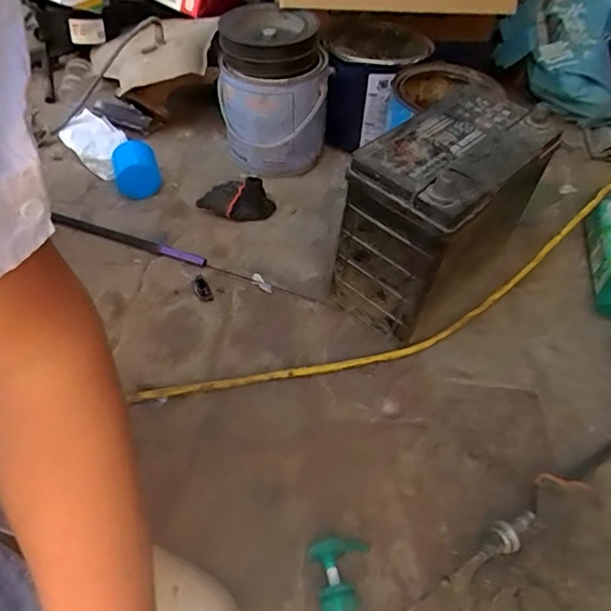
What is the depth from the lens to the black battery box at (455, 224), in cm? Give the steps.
Edges: (488, 92), (363, 321)
Physical size parallel to the image plane ≈ 29.9 cm
Size in the image = sqrt((488 - 363)^2 + (321 - 92)^2) = 261 px
Focal length ≈ 530 px
Distance = focal length * physical size / size in the image = 530 * 29.9 / 261 = 60.7 cm
